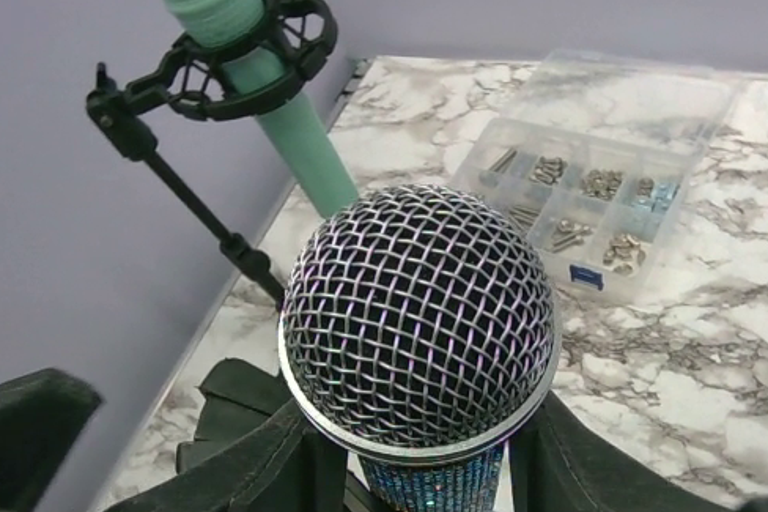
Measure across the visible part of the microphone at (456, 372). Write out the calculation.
Real span ≈ 4.3 cm
Opposite edges: (339, 442), (557, 314)
Span in pixels = sqrt((557 - 339)^2 + (442 - 314)^2) = 253 px
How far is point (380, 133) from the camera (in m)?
0.695
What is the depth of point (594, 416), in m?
0.470
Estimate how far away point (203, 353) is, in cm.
60.0
